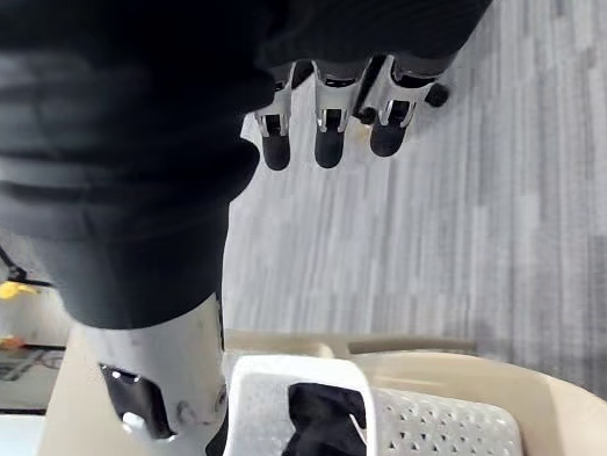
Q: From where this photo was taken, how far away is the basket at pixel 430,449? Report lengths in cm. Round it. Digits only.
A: 26
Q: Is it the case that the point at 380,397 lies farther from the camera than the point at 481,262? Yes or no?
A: no
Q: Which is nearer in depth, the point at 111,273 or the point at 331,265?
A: point at 111,273
